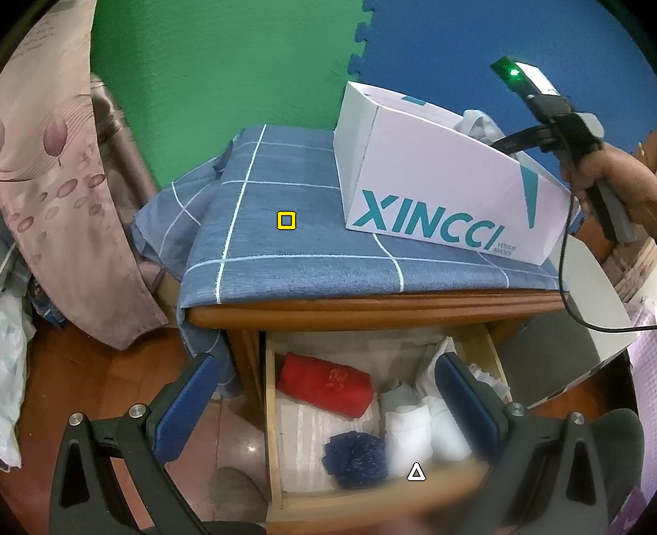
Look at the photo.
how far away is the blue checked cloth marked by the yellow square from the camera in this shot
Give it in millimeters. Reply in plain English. It's 228 mm away.
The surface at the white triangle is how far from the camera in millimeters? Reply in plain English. The camera is 271 mm from the surface at the white triangle.
